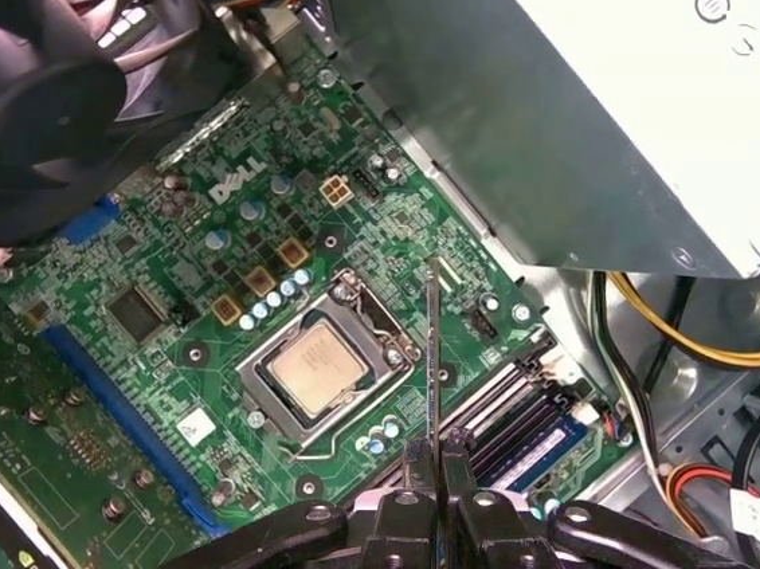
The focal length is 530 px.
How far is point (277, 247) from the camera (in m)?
0.228
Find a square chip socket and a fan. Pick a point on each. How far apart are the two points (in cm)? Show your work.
Square chip socket: at (321, 367), depth ~ 22.3 cm
Fan: at (71, 113), depth ~ 13.0 cm
Gap across the image ~ 9.5 cm
Depth gap = 22.3 - 13.0 = 9.3 cm
Straight-line distance = sqrt(gap across the image**2 + depth gap**2) = sqrt(9.5**2 + 9.3**2) = 13.3 cm
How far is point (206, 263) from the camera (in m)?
0.227
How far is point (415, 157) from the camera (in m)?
0.239
